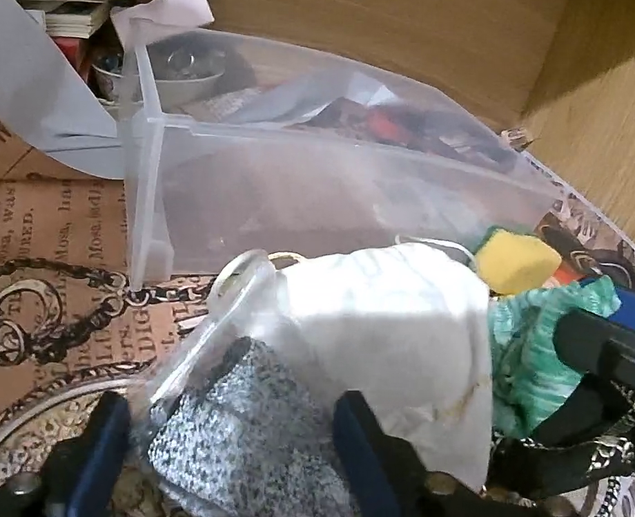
Of the two, the point at (x=78, y=182) and the point at (x=21, y=397), which is closest to the camera? The point at (x=78, y=182) and the point at (x=21, y=397) differ in depth, and the closer of them is the point at (x=21, y=397).
what is distance of the point at (x=465, y=332) to the camera
(in centimetres) The distance between the camera and the point at (x=465, y=332) comes out to 14.4cm.
So is the point at (x=78, y=101) further from the camera than 10cm, would you say? Yes.
How far is the point at (x=78, y=182) to the point at (x=78, y=101) (centimetres)? The Euclidean distance from the point at (x=78, y=182) to the point at (x=78, y=101) measures 7.2cm.
Ranking the point at (x=200, y=375) and the point at (x=92, y=309) by distance from the camera, which comes out farther? Between the point at (x=200, y=375) and the point at (x=92, y=309), the greater distance from the camera belongs to the point at (x=92, y=309).
Estimate the camera's range to the point at (x=325, y=166). (in centimetres) The point at (x=325, y=166) is at a depth of 15.9cm.
Q: distance between the point at (x=325, y=166) and the point at (x=21, y=397) (centimetres)? Measured point to point, the point at (x=325, y=166) and the point at (x=21, y=397) are 13.7cm apart.
